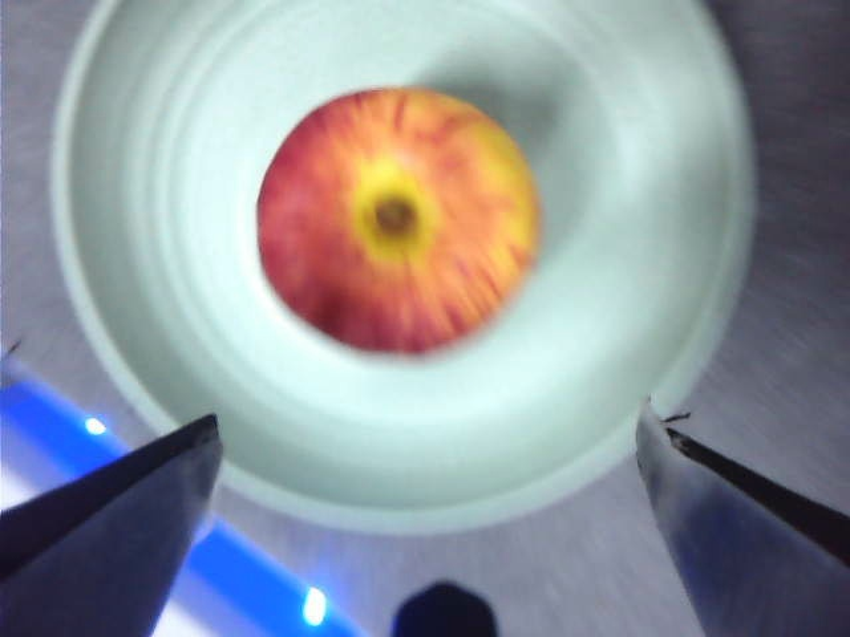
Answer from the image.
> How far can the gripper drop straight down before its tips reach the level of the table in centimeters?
8.0
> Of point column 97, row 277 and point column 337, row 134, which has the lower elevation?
point column 97, row 277
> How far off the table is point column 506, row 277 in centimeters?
6.4
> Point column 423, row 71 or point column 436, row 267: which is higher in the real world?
point column 436, row 267
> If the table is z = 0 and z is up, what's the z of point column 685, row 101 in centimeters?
1.7
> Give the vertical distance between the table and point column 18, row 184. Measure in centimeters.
0.0
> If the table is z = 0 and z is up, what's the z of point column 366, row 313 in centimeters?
6.9
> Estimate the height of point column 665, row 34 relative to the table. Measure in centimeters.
1.5
